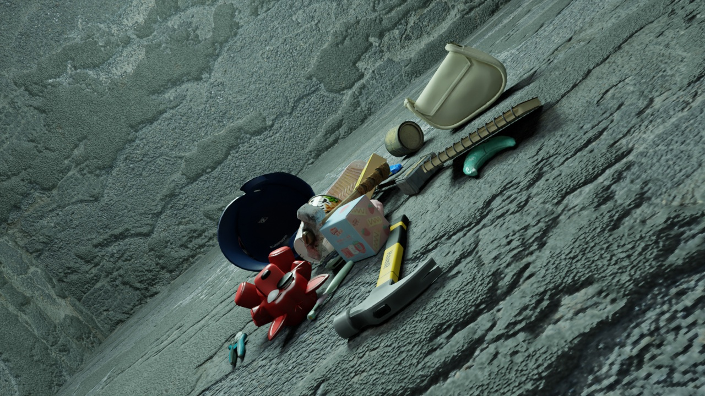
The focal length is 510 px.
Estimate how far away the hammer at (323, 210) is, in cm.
111.1
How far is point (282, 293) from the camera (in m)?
0.913
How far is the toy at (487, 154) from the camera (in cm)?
92.7
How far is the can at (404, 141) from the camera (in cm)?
144.1
